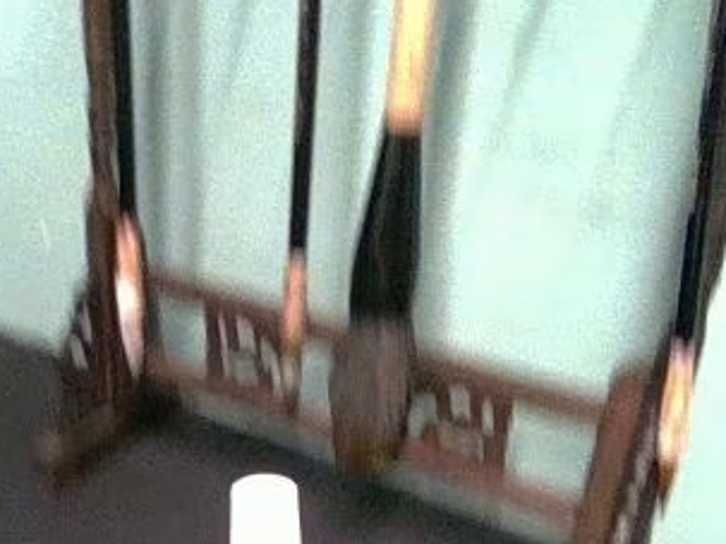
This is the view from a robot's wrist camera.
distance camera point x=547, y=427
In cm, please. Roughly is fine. 42 centimetres
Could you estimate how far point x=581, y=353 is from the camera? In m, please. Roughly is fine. 0.40 metres
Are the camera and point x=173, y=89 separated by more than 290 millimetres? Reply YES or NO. YES
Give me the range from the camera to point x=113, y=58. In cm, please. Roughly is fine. 38 centimetres
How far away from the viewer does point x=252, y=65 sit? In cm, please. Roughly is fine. 44 centimetres
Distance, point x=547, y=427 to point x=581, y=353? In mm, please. 37 millimetres
